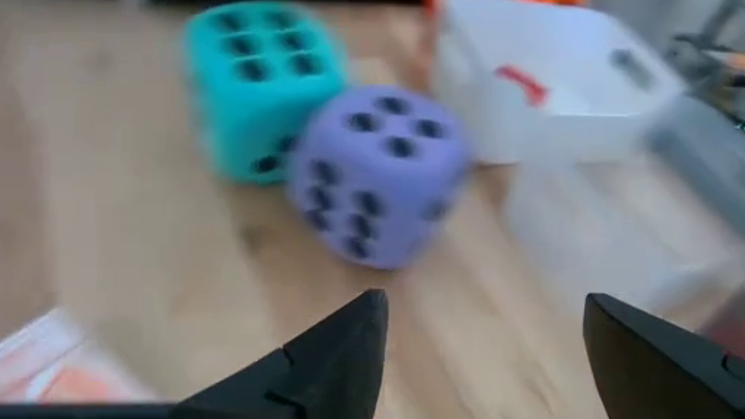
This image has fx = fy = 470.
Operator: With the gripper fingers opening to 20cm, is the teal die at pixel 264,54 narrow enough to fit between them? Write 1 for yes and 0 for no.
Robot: 1
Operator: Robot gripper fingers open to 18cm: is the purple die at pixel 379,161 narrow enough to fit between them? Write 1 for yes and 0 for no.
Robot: 1
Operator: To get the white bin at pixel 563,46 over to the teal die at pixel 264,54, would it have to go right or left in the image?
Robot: left
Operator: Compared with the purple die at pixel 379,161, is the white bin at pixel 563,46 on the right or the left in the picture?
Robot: right
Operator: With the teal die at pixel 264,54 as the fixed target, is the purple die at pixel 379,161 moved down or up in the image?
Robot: up
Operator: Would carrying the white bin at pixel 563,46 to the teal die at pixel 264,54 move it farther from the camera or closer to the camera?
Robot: closer
